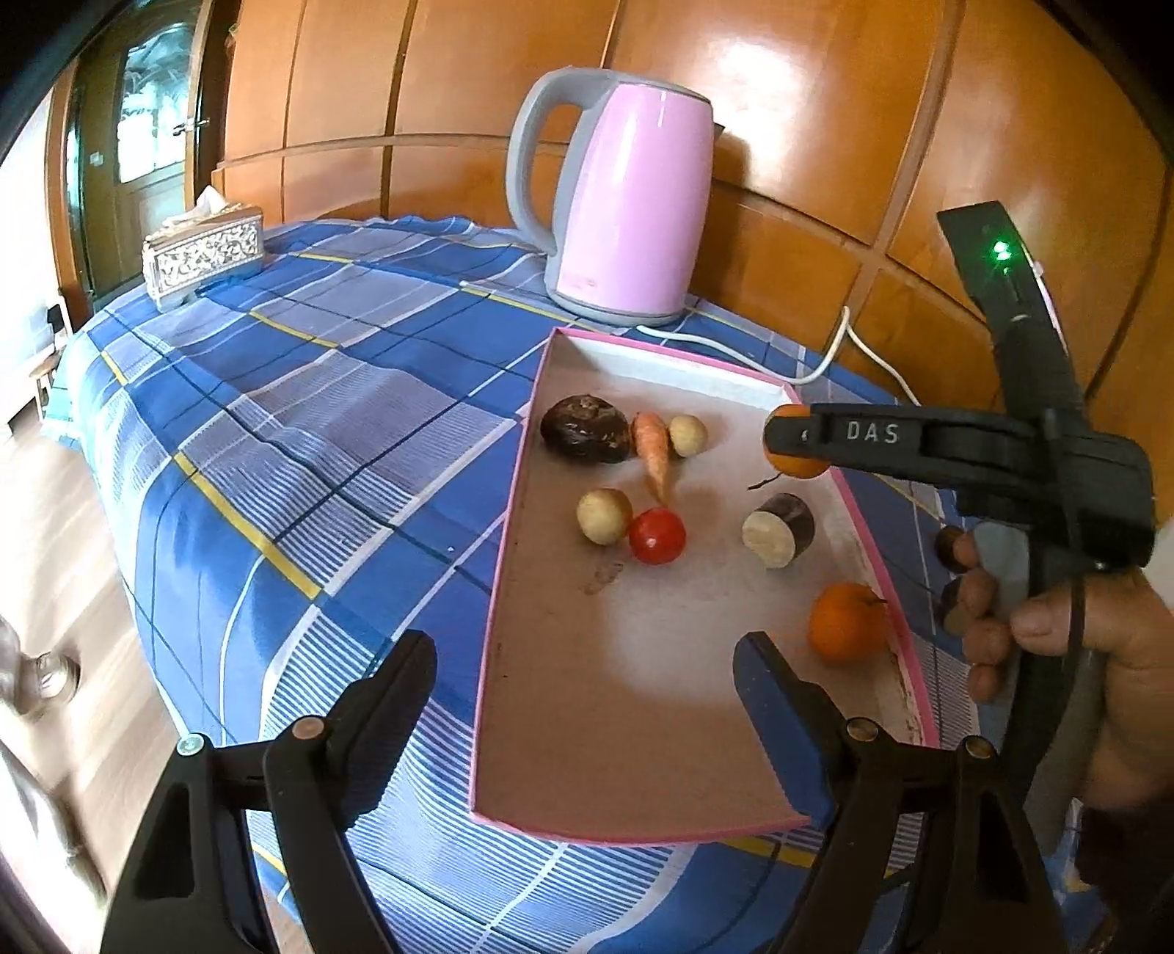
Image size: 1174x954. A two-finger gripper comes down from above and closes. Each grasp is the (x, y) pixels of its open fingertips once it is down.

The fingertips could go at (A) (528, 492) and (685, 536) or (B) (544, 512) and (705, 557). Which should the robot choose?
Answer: B

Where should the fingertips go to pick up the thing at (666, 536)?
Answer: [[616, 574], [635, 506]]

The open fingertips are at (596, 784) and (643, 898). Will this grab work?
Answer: Yes

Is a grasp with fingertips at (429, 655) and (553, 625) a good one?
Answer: Yes

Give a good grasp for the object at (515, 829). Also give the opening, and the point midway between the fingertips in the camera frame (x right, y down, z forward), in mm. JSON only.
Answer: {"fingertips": [[436, 676], [532, 738]], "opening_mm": 40, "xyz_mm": [-35, 67, 142]}

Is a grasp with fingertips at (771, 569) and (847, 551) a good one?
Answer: No

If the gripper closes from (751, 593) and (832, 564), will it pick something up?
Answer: No

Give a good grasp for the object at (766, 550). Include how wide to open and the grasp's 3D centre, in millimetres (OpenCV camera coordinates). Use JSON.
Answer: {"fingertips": [[708, 505], [831, 578]], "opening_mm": 79, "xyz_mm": [99, 16, 223]}

